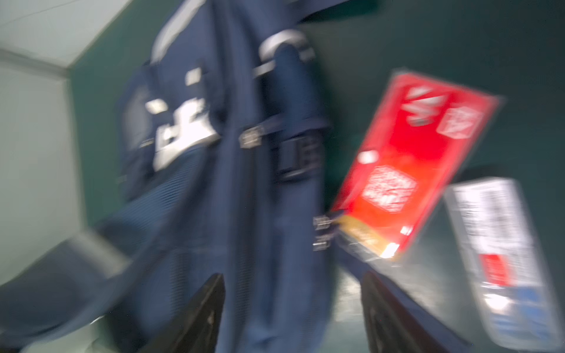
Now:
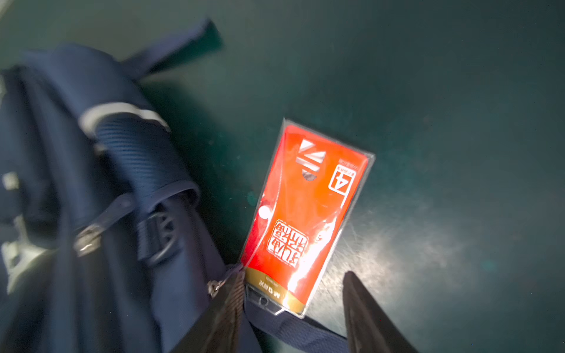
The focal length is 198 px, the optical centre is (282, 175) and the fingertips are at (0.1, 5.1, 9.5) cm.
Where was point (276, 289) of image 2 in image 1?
[369, 236]
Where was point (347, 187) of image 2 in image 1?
[464, 130]
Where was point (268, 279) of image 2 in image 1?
[360, 226]
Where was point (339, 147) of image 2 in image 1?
[457, 91]
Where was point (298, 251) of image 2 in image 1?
[398, 196]
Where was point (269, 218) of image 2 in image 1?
[369, 164]
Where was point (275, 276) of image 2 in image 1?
[369, 222]
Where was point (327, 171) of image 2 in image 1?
[440, 116]
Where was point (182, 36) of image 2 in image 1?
out of view
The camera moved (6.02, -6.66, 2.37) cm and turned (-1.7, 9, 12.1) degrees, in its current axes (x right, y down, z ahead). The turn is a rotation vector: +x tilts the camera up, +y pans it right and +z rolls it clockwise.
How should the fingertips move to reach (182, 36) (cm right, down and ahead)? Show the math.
Match in image 1: out of view, so can't triangulate
Depth ≈ 20.1 cm
Right of the camera ≈ -10.1 cm
Down from the camera ≈ -13.2 cm
From the fingertips = (right, down, depth) - fingertips = (-10.1, -13.2, 20.1) - (0.1, 5.1, 9.5) = (-10.2, -18.3, 10.6) cm
Between the fingers? no
